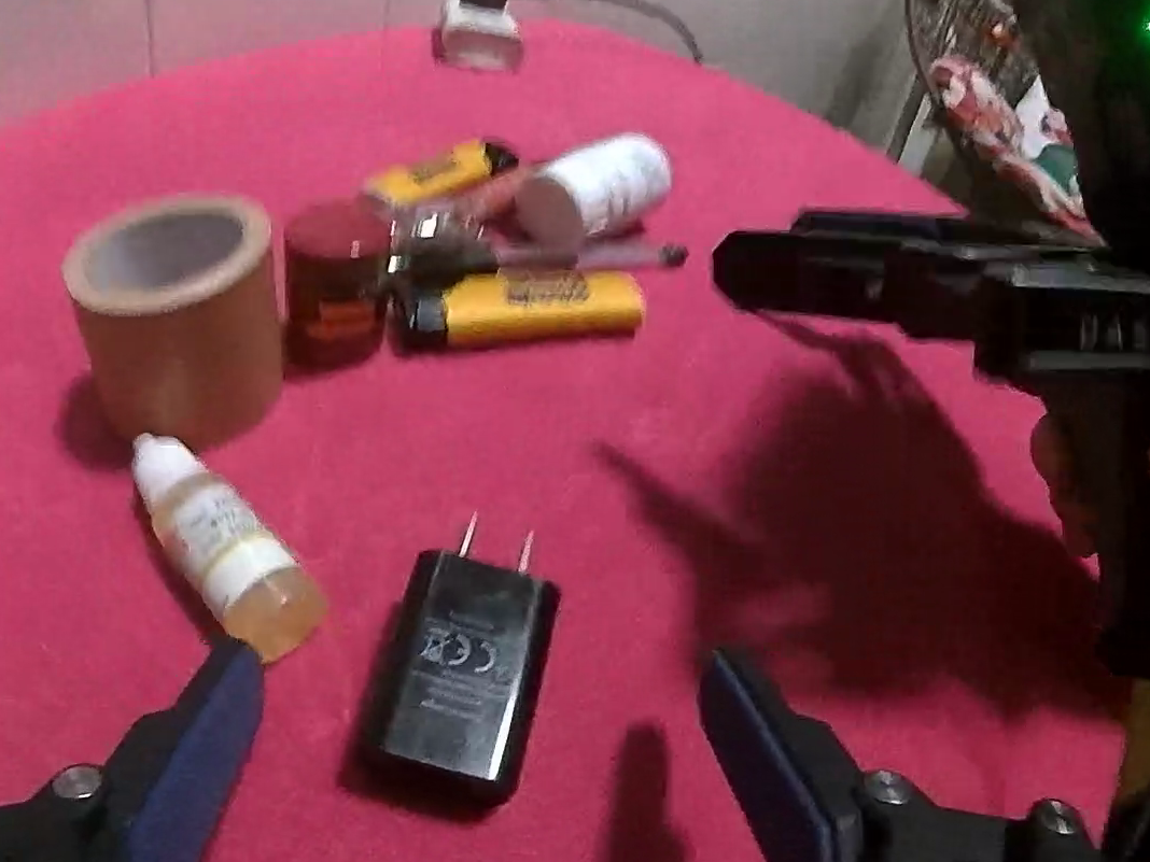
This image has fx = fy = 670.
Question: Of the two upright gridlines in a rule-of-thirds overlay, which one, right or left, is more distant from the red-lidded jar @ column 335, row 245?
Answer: right

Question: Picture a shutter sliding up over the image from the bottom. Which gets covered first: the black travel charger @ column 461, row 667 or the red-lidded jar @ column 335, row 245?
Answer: the black travel charger

